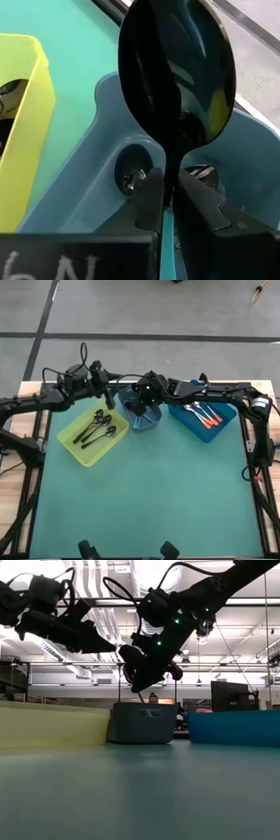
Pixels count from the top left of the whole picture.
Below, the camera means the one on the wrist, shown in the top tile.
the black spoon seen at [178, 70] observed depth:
8.1 cm
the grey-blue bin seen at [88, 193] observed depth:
21.7 cm
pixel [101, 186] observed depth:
22.1 cm
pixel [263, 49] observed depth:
139.8 cm
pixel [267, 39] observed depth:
142.2 cm
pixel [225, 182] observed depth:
21.2 cm
